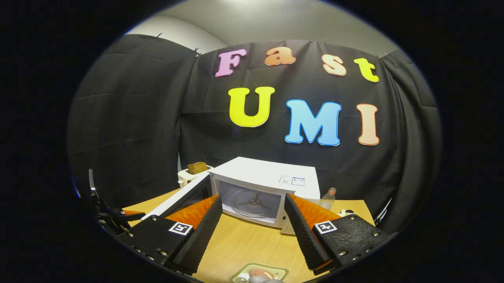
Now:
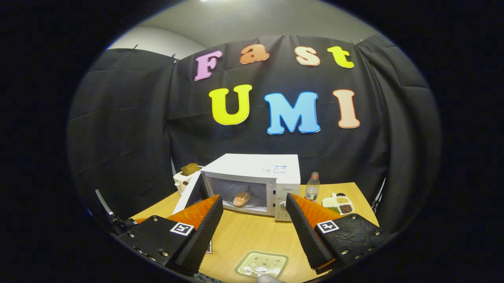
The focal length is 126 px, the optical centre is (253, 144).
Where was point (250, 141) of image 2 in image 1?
[265, 147]
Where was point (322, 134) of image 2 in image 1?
[341, 148]
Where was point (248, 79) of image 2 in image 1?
[271, 82]
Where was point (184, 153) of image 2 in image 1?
[193, 150]
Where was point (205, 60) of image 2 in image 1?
[228, 57]
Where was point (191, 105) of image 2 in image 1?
[208, 101]
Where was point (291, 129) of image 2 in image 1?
[310, 140]
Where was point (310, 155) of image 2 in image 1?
[325, 169]
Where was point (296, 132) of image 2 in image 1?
[315, 143]
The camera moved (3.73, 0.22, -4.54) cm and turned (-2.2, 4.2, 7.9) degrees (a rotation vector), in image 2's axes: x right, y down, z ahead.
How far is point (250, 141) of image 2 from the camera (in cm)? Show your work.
Same point in image 1: (265, 147)
Lens distortion: small
Without the rotation = (265, 147) rotated by (2.2, -4.2, -7.9) degrees = (256, 141)
Disparity in x = 256 - 250 = 6 px, too small to triangulate
Depth ≈ 83.7 cm
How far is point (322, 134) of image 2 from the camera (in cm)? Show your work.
Same point in image 1: (341, 148)
Lens distortion: too large to triangulate
Depth ≈ 69.1 cm
